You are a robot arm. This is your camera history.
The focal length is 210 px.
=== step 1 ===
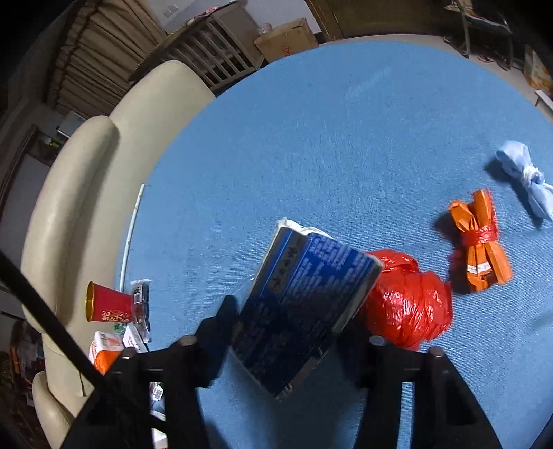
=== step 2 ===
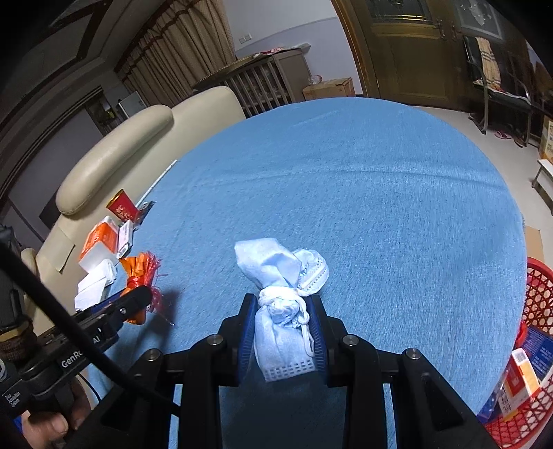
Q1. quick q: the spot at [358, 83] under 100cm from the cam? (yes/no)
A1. no

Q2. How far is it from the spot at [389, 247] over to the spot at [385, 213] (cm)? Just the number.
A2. 4.4

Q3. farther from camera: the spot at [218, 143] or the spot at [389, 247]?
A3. spot at [218, 143]

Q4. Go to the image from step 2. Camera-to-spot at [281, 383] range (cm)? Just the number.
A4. 13.4

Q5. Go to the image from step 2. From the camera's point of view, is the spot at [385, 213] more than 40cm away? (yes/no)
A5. no

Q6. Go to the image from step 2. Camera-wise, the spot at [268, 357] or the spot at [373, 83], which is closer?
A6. spot at [268, 357]

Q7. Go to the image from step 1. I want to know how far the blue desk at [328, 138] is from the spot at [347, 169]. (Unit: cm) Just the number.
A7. 5.0

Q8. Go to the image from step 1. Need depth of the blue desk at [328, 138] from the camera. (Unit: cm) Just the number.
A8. 20.5

